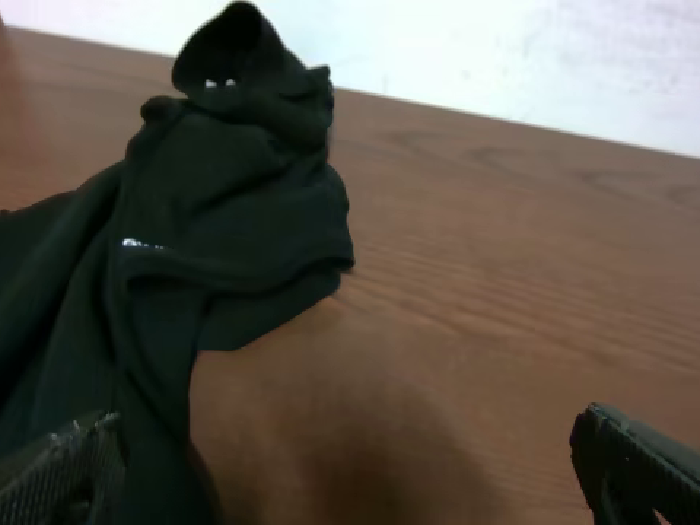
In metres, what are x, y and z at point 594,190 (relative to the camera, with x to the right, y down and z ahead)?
(0.243, -0.072, 0.468)

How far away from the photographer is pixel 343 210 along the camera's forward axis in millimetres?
372

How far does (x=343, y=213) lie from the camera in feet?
1.211

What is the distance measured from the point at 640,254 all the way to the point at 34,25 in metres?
0.732

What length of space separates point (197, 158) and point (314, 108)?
141 millimetres

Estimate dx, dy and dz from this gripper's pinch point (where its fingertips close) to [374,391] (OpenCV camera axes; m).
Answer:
(0.014, 0.039, 0.174)

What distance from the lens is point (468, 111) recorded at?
1.863ft

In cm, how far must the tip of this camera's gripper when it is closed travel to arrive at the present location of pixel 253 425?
16.6

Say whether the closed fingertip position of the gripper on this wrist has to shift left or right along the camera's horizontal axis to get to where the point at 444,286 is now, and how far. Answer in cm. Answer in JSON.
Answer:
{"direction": "right", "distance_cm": 6.8}

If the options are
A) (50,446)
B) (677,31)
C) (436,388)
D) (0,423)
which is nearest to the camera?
(50,446)

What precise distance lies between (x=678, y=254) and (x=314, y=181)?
0.320 meters

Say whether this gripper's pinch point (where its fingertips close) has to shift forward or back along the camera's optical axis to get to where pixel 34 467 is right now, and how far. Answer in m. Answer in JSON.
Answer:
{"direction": "back", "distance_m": 0.026}

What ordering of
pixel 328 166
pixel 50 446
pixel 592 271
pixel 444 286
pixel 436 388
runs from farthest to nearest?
pixel 328 166 > pixel 592 271 > pixel 444 286 > pixel 436 388 > pixel 50 446

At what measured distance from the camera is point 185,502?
20.7cm

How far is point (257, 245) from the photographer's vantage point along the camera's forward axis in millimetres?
312

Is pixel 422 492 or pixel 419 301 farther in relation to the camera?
pixel 419 301

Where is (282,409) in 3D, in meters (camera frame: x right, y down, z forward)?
(-0.036, 0.079, 0.254)

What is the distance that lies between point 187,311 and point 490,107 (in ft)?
1.450

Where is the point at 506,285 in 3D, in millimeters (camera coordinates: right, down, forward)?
(116, 17, 349)

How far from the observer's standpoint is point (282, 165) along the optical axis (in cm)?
38.0

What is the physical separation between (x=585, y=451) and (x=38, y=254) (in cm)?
28.8

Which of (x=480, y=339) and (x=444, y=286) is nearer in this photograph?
(x=480, y=339)

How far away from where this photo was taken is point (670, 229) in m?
0.433

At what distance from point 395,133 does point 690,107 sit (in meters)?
0.333

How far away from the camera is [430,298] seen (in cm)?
32.9

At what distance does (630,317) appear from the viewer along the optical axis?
13.35 inches
